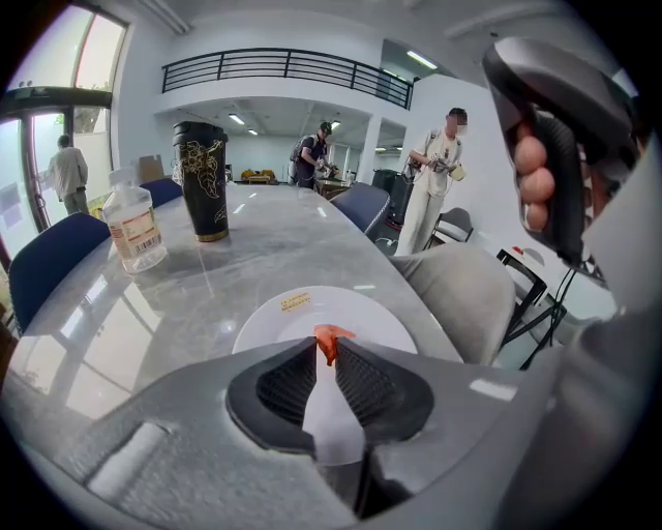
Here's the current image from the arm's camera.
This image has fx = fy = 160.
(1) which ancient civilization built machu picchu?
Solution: the inca built machu picchu in the 15th century.
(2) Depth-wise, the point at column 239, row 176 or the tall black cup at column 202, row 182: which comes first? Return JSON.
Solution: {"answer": "tall black cup at column 202, row 182"}
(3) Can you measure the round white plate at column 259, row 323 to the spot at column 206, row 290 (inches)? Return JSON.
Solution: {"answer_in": 3.6}
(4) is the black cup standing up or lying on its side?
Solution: standing upright
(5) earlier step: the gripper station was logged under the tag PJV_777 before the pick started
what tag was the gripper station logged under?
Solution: PJV_777
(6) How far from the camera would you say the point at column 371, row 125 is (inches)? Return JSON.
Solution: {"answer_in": 117.2}
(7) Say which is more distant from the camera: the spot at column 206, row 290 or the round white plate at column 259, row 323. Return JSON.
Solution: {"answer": "spot at column 206, row 290"}
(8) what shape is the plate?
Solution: the plate is round.
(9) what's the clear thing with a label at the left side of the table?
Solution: a plastic bottle
